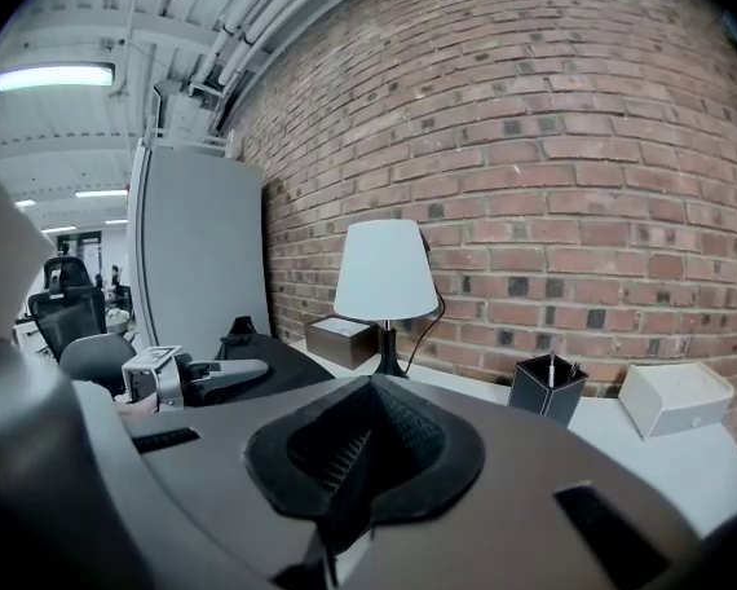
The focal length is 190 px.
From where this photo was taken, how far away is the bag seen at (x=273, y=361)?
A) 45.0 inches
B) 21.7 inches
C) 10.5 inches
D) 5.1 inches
C
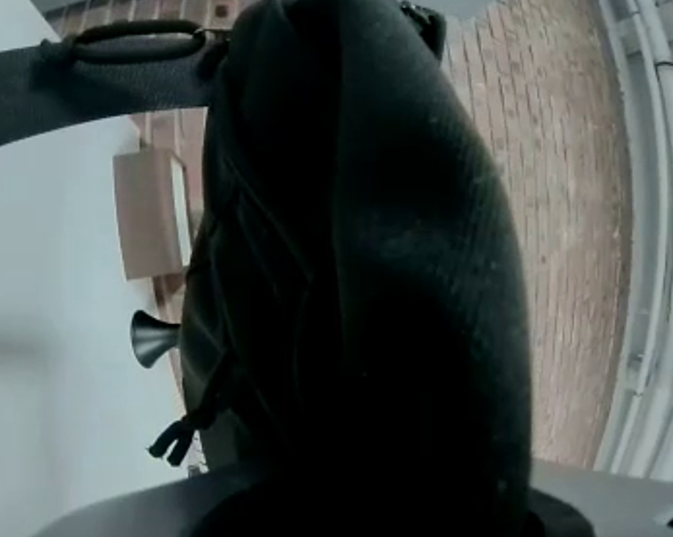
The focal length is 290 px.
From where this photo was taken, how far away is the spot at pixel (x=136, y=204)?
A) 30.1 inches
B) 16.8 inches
B
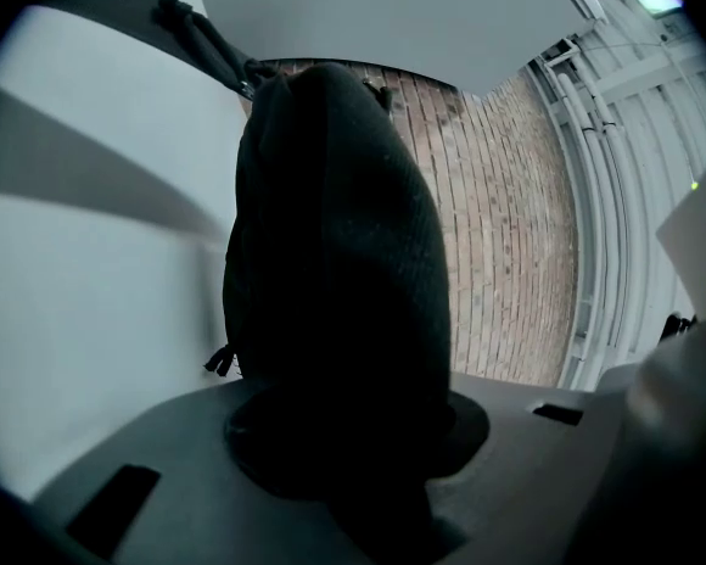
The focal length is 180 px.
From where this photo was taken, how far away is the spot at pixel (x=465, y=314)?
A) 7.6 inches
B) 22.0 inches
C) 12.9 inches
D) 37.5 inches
B
